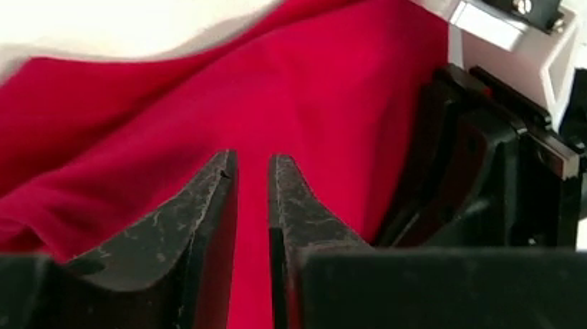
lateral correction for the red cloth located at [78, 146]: Left by 5.4 cm.
